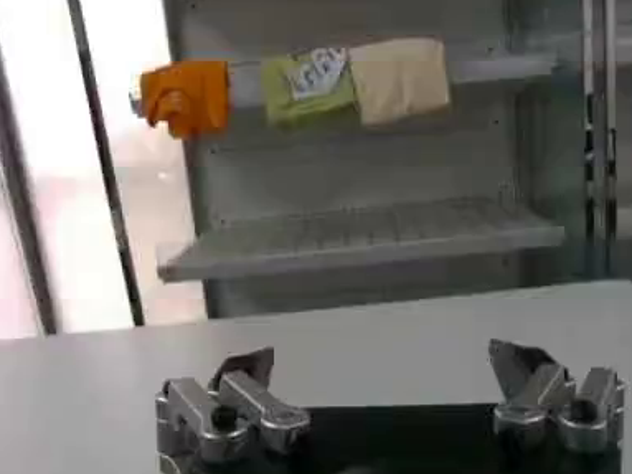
Pixel (571,329) or pixel (349,38): which one is nearer the camera?
=> Pixel (571,329)
the depth at pixel (56,314)? Give it in feet.
=> About 6.7 ft
how far away is pixel (190,129) from the camera in this shot
Give it in feet.
=> About 3.9 ft
